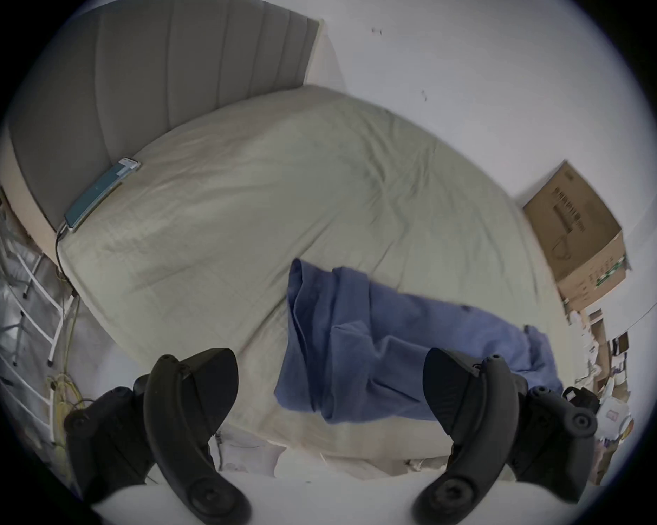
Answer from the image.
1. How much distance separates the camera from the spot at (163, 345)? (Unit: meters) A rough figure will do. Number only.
0.13
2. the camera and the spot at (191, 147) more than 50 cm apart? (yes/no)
no
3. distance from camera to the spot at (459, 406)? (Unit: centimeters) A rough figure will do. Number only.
5
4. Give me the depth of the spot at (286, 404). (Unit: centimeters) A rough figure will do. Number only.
14
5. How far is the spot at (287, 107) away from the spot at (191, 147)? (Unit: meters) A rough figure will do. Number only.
0.33
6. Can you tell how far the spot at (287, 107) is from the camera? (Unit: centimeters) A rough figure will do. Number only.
46
